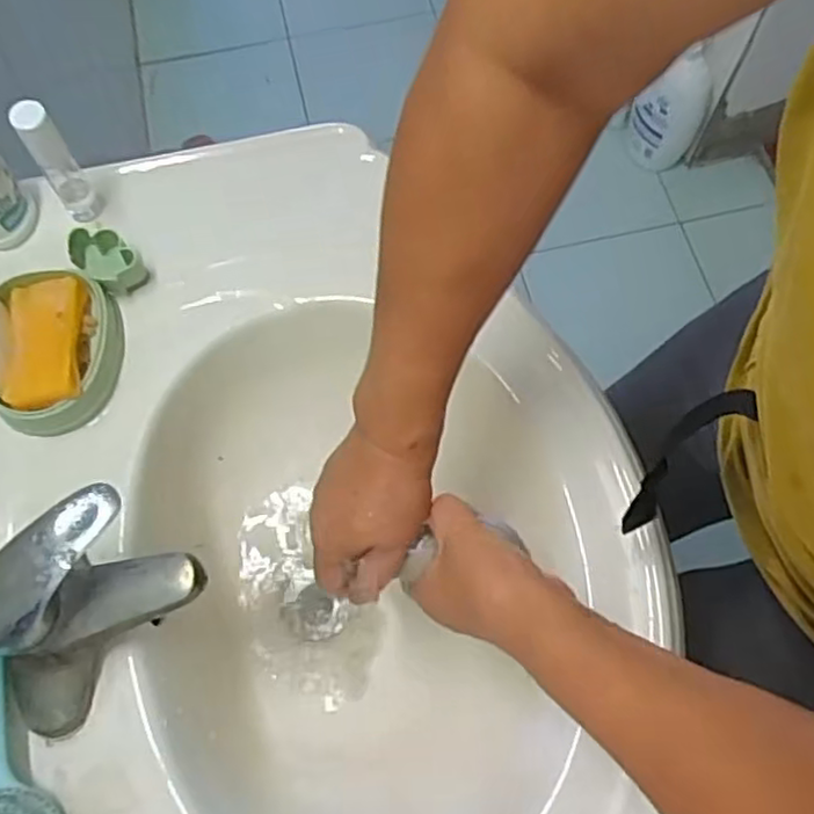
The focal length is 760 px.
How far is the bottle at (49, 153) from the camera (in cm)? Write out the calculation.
Opposite edges: (17, 101), (94, 220)
True span ≈ 10.8 cm
Span in the image = sqrt((94 - 17)^2 + (220 - 101)^2) = 142 px
Depth = focal length * true span / span in the image = 760 * 10.8 / 142 = 57.8 cm
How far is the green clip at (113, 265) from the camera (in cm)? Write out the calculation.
Opposite edges: (72, 229), (140, 288)
True span ≈ 7.0 cm
Span in the image = sqrt((140 - 72)^2 + (288 - 229)^2) = 90 px
Depth = focal length * true span / span in the image = 760 * 7.0 / 90 = 59.1 cm
